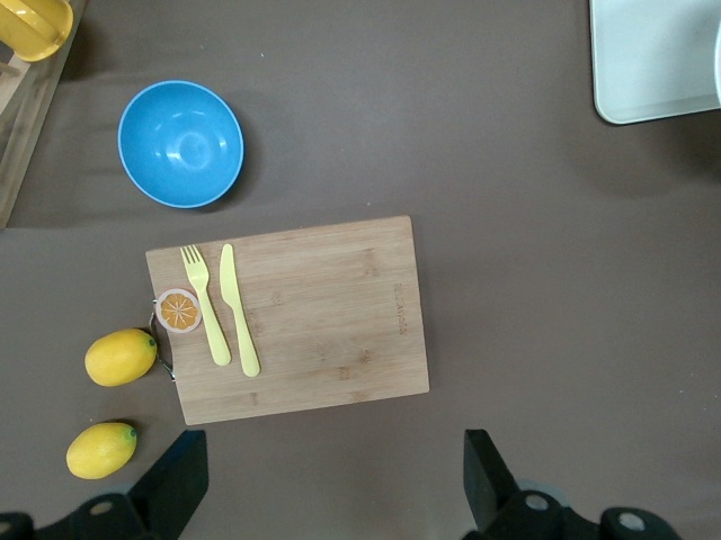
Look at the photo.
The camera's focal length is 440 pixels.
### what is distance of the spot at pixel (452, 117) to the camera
0.532 m

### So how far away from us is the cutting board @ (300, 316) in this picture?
0.557 m

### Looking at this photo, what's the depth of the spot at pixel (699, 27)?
0.522 m

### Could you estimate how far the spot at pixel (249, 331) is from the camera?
0.557 m

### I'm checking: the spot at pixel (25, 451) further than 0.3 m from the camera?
yes

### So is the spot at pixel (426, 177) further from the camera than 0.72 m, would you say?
no

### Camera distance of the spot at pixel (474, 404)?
0.604 m

